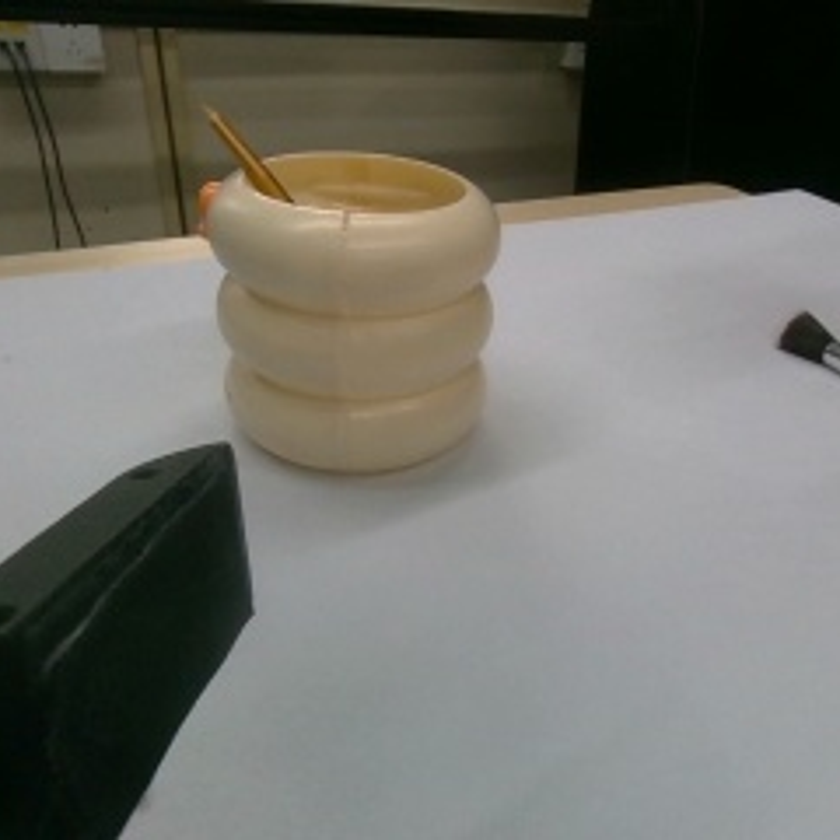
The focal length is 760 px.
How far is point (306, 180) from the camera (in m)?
0.296
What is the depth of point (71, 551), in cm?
6.5
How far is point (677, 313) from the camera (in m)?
0.451
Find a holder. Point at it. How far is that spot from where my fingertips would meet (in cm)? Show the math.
Where the fingertips would meet: pixel (593, 470), depth ~ 11.4 cm
Holder: pixel (358, 316), depth ~ 24.9 cm
Forward = object depth - fingertip depth = 24.9 - 11.4 = 13.5 cm
Right of the fingertips ~ -6.6 cm
Down from the fingertips ~ -4.2 cm
Total distance = sqrt(forward**2 + right**2 + down**2) = sqrt(13.5**2 + (-6.6)**2 + (-4.2)**2) = 15.6 cm
